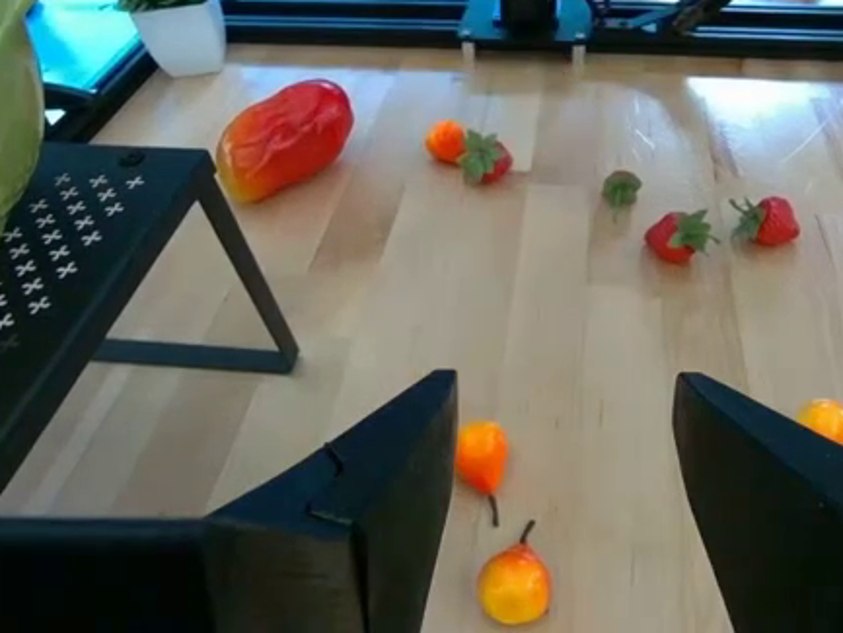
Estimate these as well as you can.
How far ahead of the fingertips, along the approach axis, is the red strawberry seen at column 766, row 226 (m)? Along the tool axis, the red strawberry seen at column 766, row 226 sits beyond the tool tip by 0.311 m.
How long is a straight line from the fingertips to the small orange pear-shaped fruit seen at column 514, row 581 (m)? The Euclidean distance from the gripper fingertips to the small orange pear-shaped fruit seen at column 514, row 581 is 0.189 m.
Which way is the red strawberry seen at column 766, row 226 from the fingertips, left or right, and how far (m)? Centering the tool tip on the red strawberry seen at column 766, row 226 calls for a sideways translation of 0.162 m to the right.
